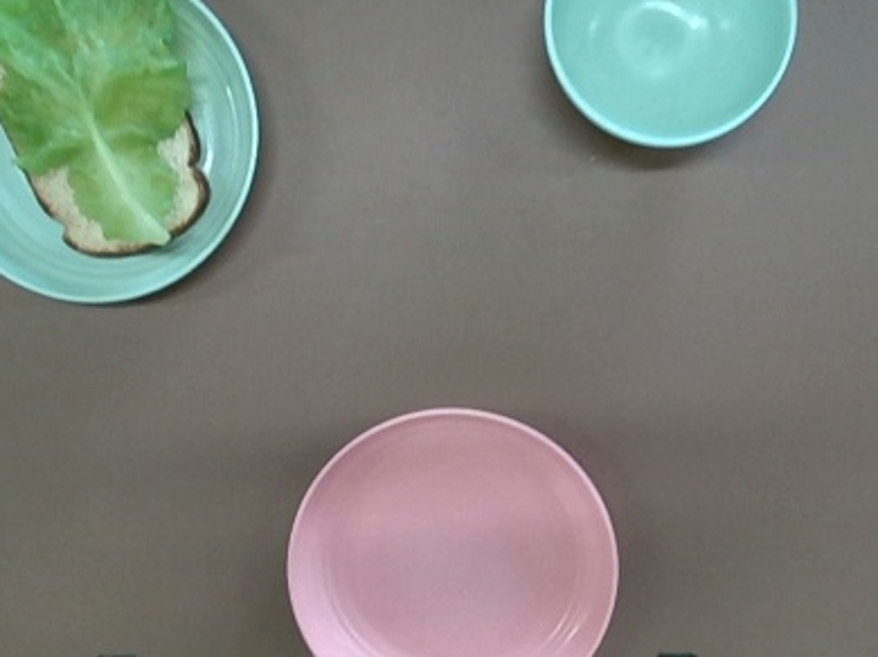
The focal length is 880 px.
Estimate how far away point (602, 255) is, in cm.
53.1
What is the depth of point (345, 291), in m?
0.538
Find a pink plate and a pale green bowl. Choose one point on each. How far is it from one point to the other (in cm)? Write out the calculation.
Pink plate: pixel (453, 568), depth ~ 54.8 cm
Pale green bowl: pixel (669, 16), depth ~ 50.4 cm
Difference in the image plane ~ 35.3 cm
Depth difference = 54.8 - 50.4 = 4.4 cm
Straight-line distance = sqrt(difference in the image plane**2 + depth difference**2) = sqrt(35.3**2 + 4.4**2) = 35.6 cm
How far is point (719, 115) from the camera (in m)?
0.489
